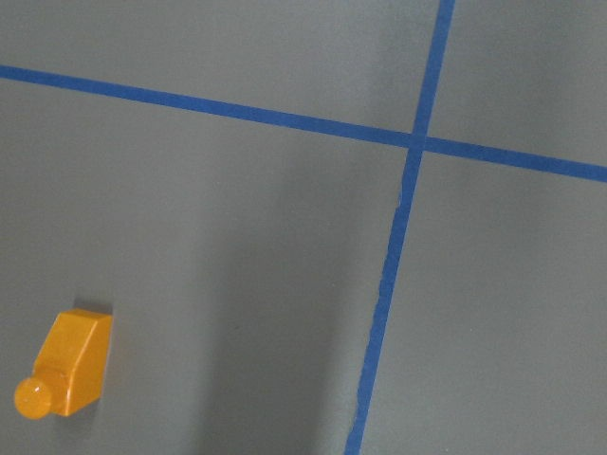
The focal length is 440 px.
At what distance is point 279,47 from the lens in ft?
1.033

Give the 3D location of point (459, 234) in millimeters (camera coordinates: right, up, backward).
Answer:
(105, -6, -297)

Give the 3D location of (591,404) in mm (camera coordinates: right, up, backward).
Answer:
(187, -116, -284)

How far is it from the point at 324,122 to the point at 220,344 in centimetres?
17.6

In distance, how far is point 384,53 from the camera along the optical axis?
11.99 inches

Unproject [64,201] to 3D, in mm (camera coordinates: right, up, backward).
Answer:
(-184, 19, -336)

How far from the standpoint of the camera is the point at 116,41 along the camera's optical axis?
33.2 centimetres

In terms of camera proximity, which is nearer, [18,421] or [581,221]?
[581,221]

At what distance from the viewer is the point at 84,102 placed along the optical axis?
1.098 ft

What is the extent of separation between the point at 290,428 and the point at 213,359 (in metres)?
0.073

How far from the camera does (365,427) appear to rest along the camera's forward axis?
0.304 meters

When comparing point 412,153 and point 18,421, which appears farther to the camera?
point 18,421

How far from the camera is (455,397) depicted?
0.970 feet

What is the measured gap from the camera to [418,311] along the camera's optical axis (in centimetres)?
30.0

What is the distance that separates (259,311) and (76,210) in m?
0.161

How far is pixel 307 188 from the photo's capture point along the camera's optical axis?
31.1 cm

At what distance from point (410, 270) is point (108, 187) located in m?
0.230

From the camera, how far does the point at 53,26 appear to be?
339 millimetres

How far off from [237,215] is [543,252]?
210 mm
